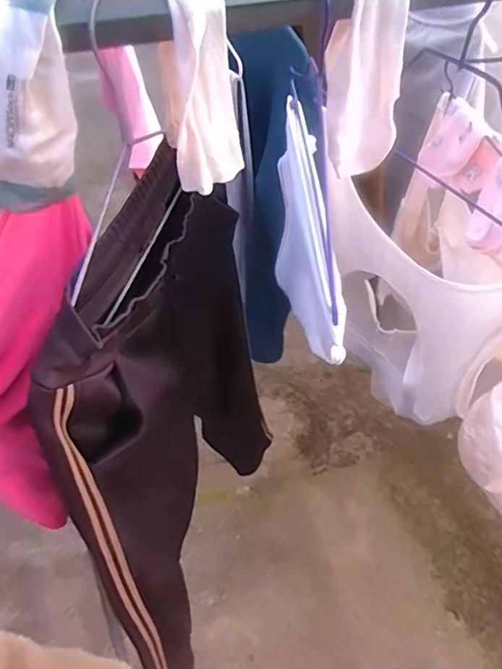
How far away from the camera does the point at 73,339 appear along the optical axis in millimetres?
354

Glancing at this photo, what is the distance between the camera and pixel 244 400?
1.06 meters

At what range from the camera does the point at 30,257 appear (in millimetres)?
471

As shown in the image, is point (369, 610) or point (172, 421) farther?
point (369, 610)

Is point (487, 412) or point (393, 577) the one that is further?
point (393, 577)

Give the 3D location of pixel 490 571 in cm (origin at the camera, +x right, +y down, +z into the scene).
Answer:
(59.2, 58.4, 139.5)

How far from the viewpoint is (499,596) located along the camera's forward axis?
136.1cm

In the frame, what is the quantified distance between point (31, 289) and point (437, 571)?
130.5cm

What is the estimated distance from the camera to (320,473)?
1.60 metres

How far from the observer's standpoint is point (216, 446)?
107.3 centimetres

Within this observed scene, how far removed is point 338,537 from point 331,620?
0.21 metres

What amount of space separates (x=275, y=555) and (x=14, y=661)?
117.3 cm

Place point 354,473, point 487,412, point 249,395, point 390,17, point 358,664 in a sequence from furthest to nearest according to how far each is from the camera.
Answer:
point 354,473, point 358,664, point 249,395, point 487,412, point 390,17

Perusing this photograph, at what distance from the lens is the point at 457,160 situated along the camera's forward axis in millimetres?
628

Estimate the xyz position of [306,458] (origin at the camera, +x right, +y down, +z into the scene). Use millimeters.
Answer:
(163, 369, 1627)

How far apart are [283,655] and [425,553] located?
441 millimetres

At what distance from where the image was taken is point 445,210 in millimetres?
745

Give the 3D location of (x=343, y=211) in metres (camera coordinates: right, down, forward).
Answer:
(0.117, -0.157, 0.660)

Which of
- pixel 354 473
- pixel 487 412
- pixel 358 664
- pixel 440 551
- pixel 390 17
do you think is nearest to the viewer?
pixel 390 17

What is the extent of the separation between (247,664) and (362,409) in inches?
31.28

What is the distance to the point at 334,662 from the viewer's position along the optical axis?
1.28 meters

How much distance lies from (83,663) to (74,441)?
0.495 feet
